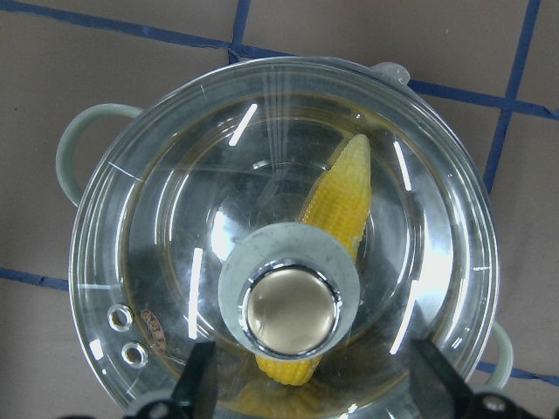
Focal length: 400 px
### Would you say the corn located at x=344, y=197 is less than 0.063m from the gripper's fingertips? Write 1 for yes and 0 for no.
0

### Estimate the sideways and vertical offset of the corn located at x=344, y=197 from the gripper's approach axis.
0.030m to the right, then 0.056m up

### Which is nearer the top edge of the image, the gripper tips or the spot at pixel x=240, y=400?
the gripper tips

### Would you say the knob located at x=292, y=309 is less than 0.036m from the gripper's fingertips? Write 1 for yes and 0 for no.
1

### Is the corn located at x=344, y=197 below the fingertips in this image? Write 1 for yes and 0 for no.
0

